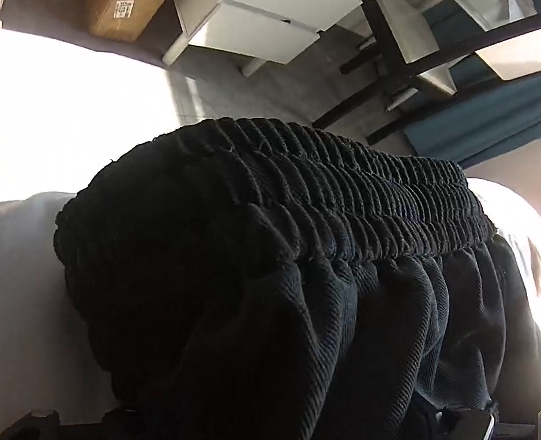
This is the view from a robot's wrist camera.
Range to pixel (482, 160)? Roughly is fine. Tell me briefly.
About 1.73 m from the camera.
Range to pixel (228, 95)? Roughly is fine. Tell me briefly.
About 1.26 m from the camera.
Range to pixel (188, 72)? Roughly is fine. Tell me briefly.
About 1.19 m from the camera.
